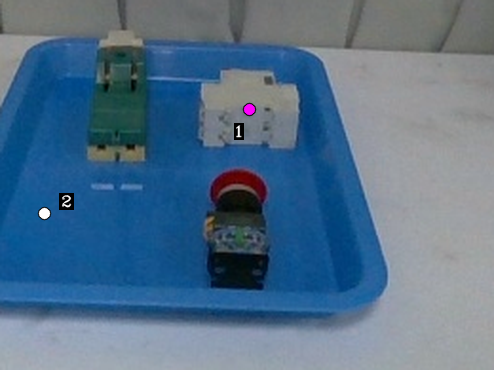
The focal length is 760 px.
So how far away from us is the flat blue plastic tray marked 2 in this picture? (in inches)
~20.8 inches
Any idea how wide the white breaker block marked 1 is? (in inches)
~3.0 inches
